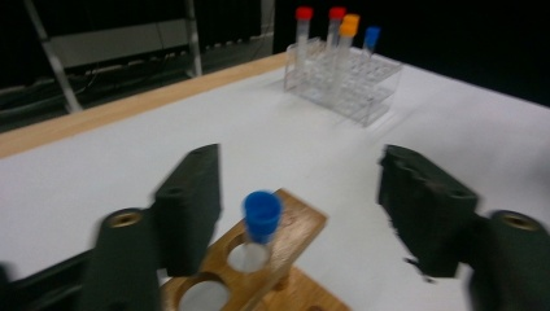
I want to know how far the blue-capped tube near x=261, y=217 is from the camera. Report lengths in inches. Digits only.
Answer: 4.5
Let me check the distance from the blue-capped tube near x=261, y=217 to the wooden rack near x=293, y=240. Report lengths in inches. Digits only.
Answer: 1.6
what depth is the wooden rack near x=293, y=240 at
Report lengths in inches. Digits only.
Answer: 5.7
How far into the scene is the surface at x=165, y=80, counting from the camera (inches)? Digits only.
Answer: 74.3
